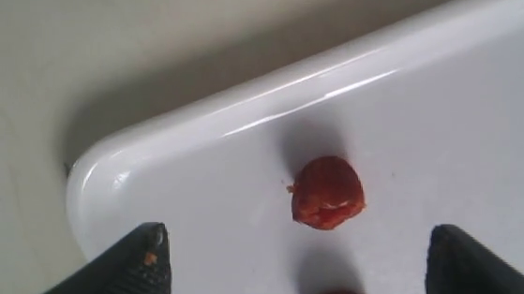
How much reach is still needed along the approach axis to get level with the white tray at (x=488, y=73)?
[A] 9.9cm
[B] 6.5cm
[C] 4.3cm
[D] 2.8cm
[B] 6.5cm
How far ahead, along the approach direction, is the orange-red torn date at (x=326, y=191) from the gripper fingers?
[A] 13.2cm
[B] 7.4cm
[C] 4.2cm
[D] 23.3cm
[C] 4.2cm
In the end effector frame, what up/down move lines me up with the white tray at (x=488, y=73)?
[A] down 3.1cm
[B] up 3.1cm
[B] up 3.1cm
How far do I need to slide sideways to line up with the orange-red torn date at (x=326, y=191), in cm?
right 1.1cm
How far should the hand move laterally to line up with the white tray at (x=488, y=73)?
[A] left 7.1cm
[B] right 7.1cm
[B] right 7.1cm
